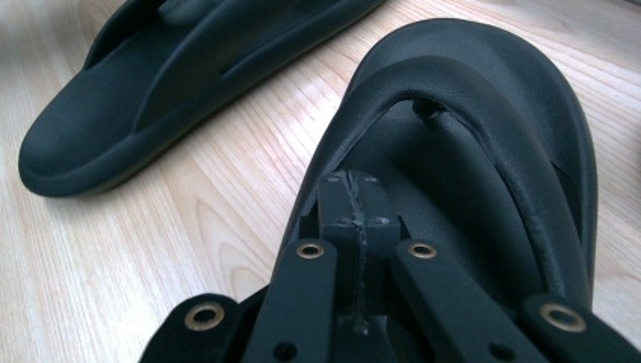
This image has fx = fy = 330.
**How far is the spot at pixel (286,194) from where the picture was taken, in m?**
0.17

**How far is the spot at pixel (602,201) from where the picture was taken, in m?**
0.14

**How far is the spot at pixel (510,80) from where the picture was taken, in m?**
0.16

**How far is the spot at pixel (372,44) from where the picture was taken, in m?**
0.21

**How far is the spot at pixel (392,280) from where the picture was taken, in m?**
0.08

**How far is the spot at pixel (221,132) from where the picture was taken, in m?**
0.20

